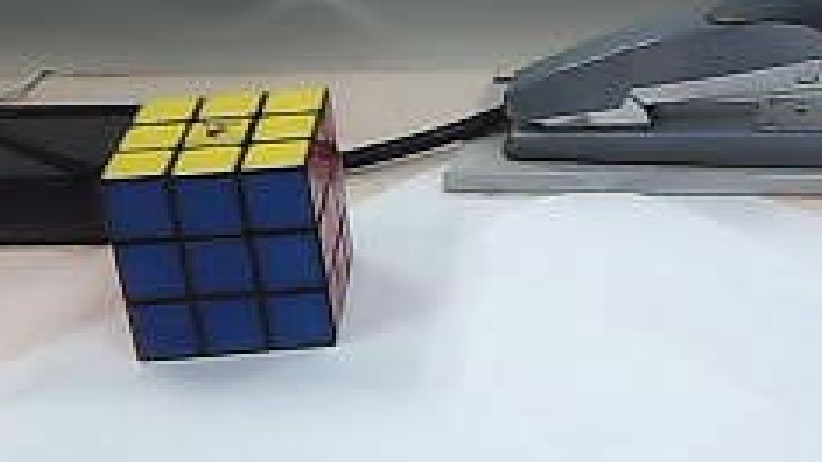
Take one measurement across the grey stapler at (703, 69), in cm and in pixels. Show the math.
Physical size ≈ 5.0 cm
Endpoints: (702, 162), (705, 11)
Size in the image = √((705 - 702)² + (162 - 11)²) = 151 px
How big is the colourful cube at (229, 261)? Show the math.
Physical size ≈ 7.5 cm
Endpoints: (215, 97), (238, 351)
Size in the image = √((238 - 215)² + (351 - 97)²) = 255 px
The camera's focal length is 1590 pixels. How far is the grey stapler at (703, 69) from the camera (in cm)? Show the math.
Distance from the camera = focal length · physical size / size in the image = 1590 · 5.0 / 151 = 52.6 cm
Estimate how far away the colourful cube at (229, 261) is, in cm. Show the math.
Distance from the camera = focal length · physical size / size in the image = 1590 · 7.5 / 255 = 46.8 cm
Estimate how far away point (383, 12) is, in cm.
63.6
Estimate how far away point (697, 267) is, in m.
0.48
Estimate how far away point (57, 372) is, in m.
0.45
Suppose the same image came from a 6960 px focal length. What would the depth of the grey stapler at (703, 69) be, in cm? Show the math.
Distance from the camera = focal length · physical size / size in the image = 6960 · 5.0 / 151 = 230.5 cm
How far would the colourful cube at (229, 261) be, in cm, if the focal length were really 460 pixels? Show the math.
Distance from the camera = focal length · physical size / size in the image = 460 · 7.5 / 255 = 13.5 cm
